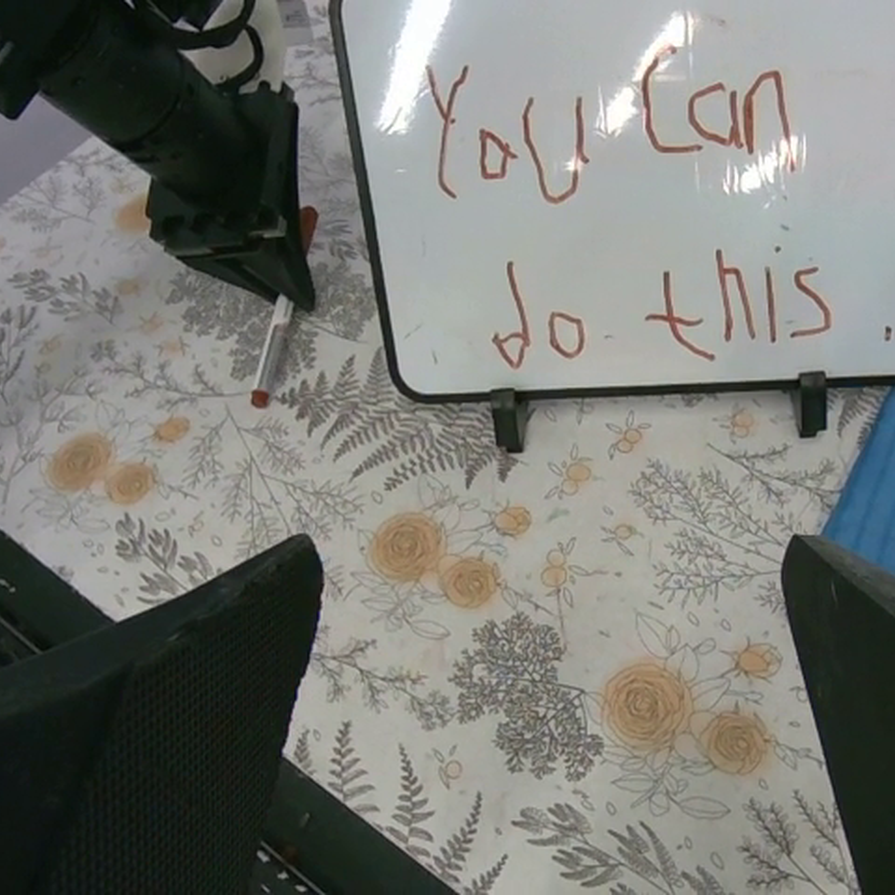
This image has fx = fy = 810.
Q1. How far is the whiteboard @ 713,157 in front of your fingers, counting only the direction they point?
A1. Roughly 26.6 cm.

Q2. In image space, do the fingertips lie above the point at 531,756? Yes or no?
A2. Yes.

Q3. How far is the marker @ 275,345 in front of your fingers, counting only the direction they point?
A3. Roughly 28.5 cm.

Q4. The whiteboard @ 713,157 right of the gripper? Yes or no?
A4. Yes

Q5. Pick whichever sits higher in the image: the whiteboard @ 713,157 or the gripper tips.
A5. In the image, the whiteboard @ 713,157 appears higher than the gripper tips.

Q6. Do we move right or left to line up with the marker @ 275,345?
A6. Pretty sure it's left.

